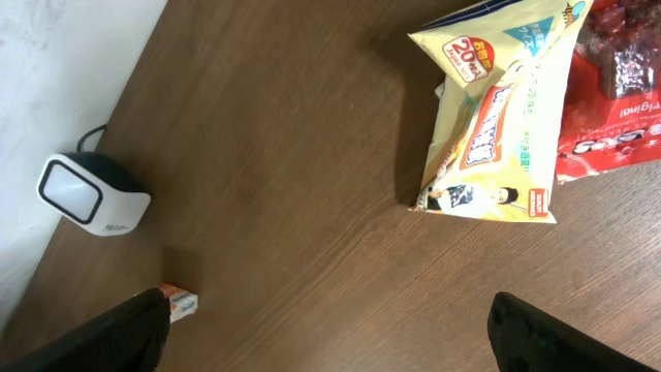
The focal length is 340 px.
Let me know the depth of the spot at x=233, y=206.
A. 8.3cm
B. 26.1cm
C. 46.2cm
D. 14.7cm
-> C
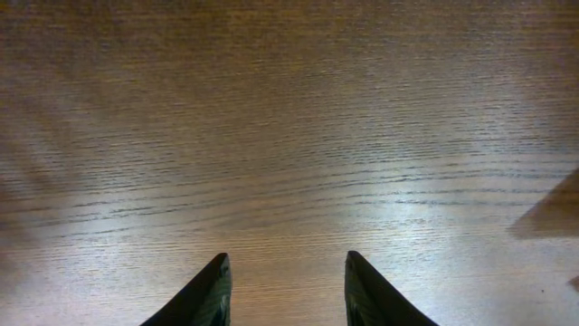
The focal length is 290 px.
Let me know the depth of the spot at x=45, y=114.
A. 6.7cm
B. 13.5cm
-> B
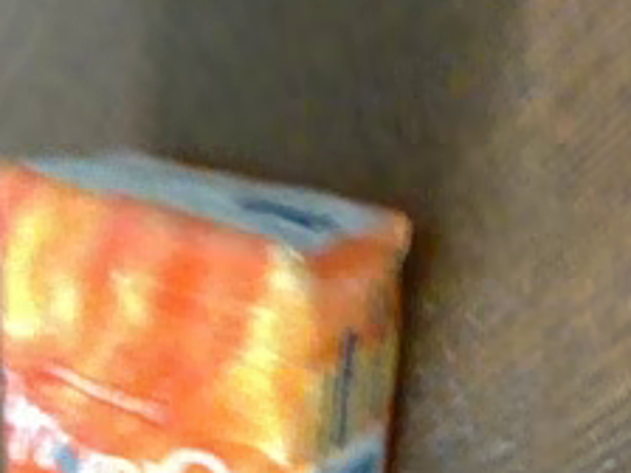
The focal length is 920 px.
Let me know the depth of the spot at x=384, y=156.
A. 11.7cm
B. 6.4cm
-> A
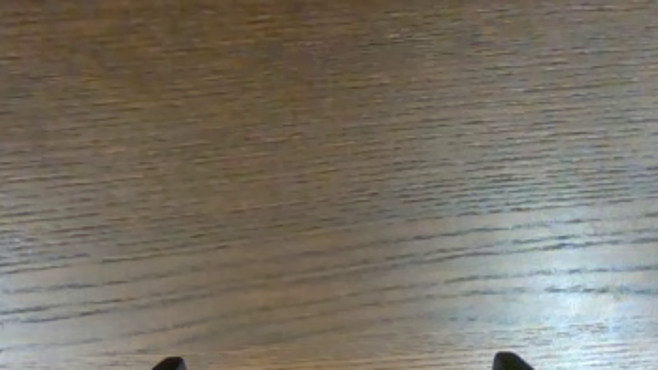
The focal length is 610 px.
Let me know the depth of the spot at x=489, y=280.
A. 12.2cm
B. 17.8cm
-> B
